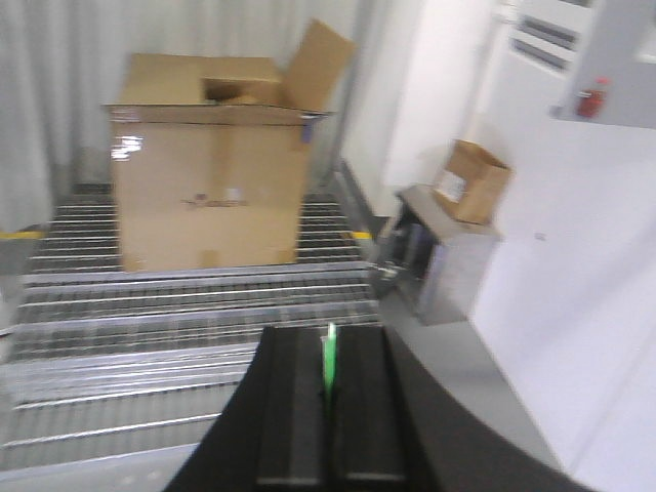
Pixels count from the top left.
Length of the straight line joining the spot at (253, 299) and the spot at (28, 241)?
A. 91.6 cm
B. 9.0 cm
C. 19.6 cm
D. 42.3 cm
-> A. 91.6 cm
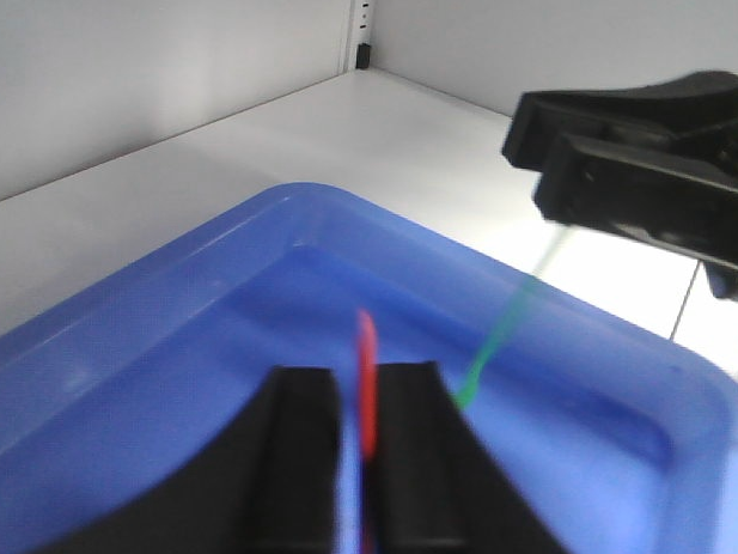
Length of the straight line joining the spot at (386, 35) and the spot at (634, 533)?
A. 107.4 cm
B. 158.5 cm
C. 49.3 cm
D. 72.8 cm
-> C. 49.3 cm
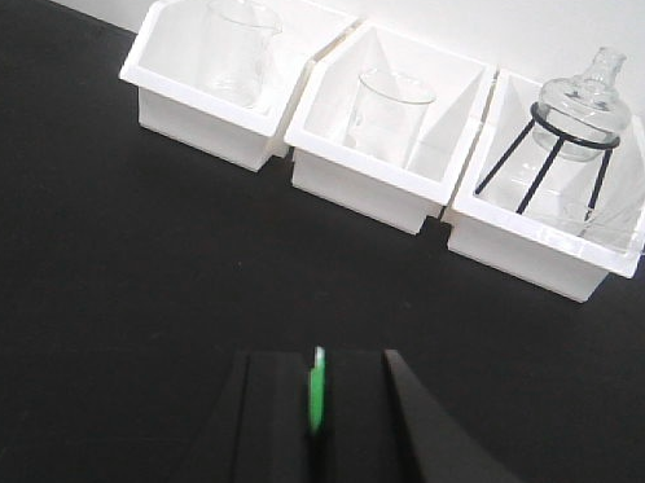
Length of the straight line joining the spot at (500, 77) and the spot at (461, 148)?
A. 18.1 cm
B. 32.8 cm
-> A. 18.1 cm
